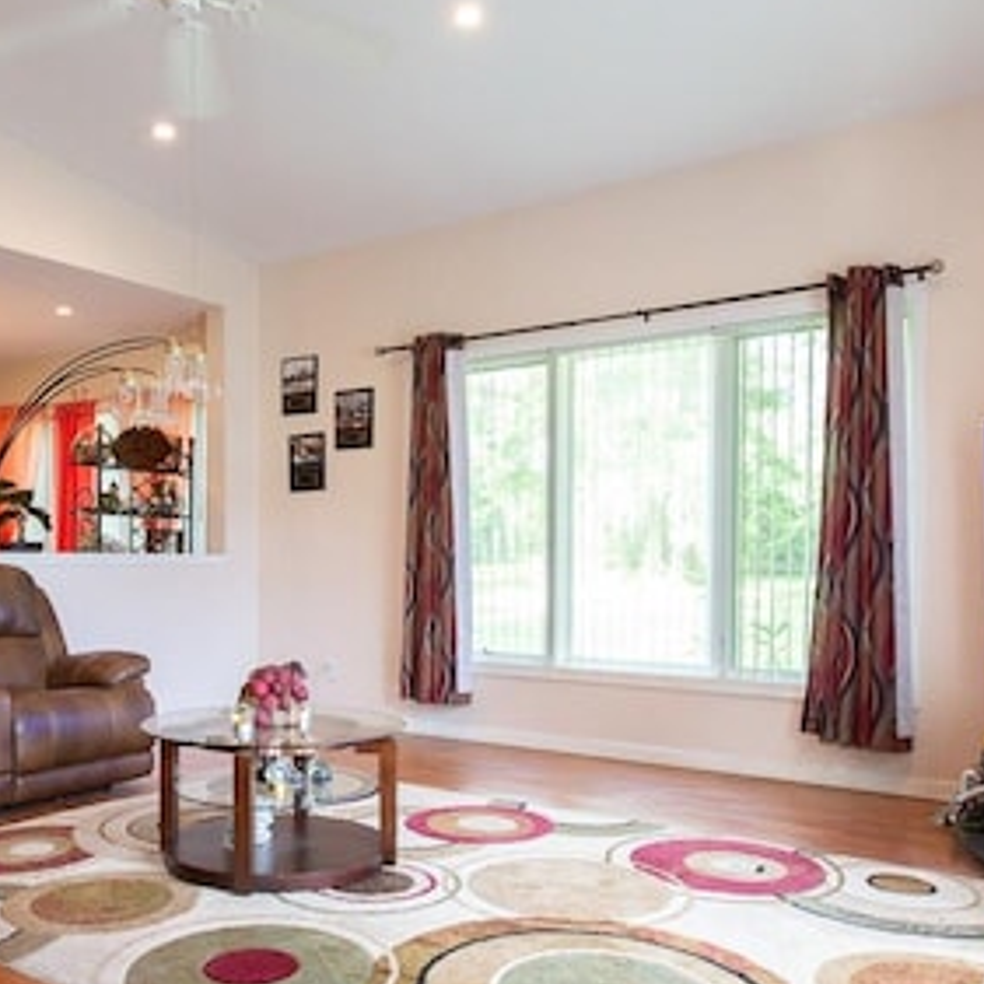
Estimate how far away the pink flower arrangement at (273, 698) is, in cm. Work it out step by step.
Opposite edges: (237, 696), (310, 696)
Real size ≈ 24.2 cm
Size in pixels = 310 − 237 = 73 px
Focal length ≈ 1040 px
Depth = focal length × real size ÷ size in pixels = 1040 × 24.2 ÷ 73 = 344.8 cm
